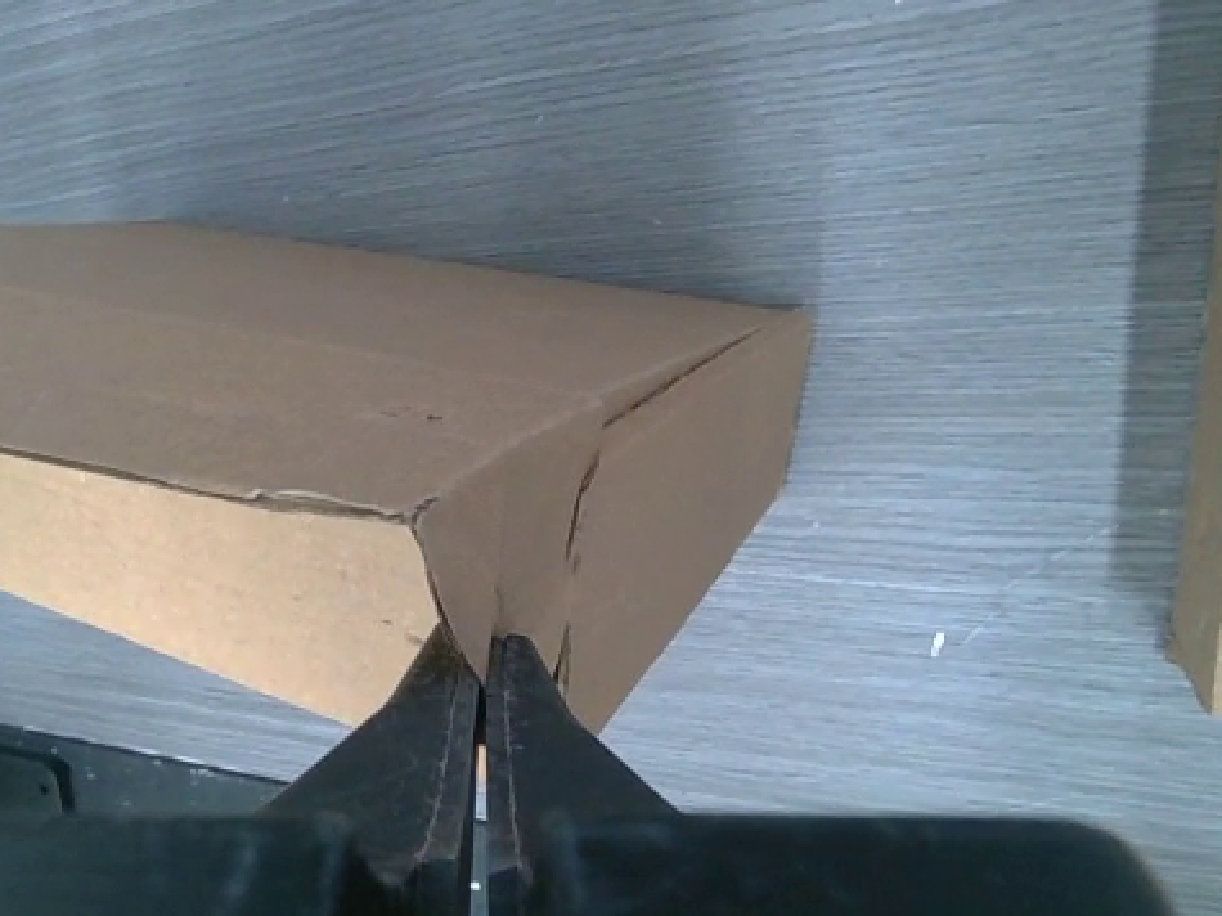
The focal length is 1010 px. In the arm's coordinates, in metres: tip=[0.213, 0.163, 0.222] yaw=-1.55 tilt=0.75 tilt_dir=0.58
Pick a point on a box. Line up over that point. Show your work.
Box: at (266, 459)
Spot straight below the gripper: (540, 609)
Gap right in the picture ≈ -0.031 m
Gap up in the picture ≈ 0.027 m
Picture right, in the arm's axes = (cos(yaw), sin(yaw)) = (cos(-1.55), sin(-1.55)) = (0.021, -1.000)
Picture up, in the arm's axes = (-sin(yaw), cos(yaw)) = (1.000, 0.021)
Move = gap right · picture right + gap up · picture up = -0.031 · (0.021, -1.000) + 0.027 · (1.000, 0.021) = (0.026, 0.032) m
New position = tip + move = (0.213, 0.163) + (0.026, 0.032) = (0.239, 0.195) m
Length of the move = √(0.026² + 0.032²) = 0.041 m
Lined up already (within 0.02 m)? 0.041 ≥ 0.02, so no
